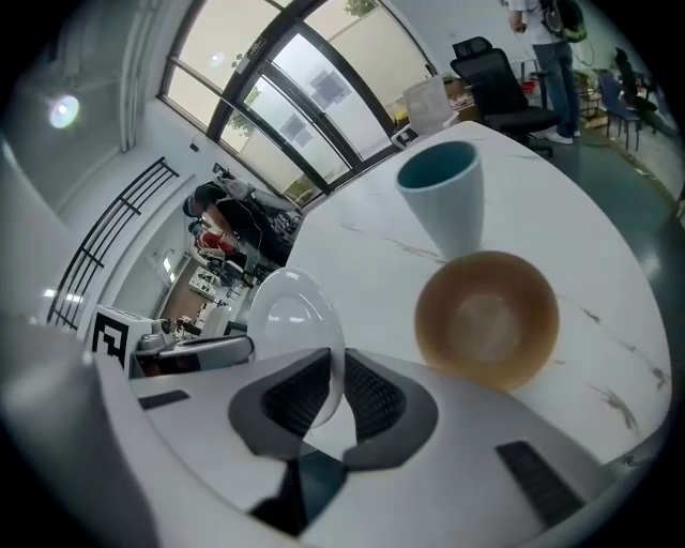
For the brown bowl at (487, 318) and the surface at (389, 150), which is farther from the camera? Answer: The surface at (389, 150).
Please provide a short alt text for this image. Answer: A wide-angle view of a gripper near tableware on a white table.
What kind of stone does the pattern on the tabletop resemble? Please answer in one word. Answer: Marble
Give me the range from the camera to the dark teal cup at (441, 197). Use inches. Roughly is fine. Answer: About 4 inches.
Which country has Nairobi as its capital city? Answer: Kenya
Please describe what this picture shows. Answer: A gripper holds or reaches for a white plate beside a blue cup and a brown bowl on a white table, with people, chairs and glass doors in the background.
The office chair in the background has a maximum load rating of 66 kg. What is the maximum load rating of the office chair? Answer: 66 kg
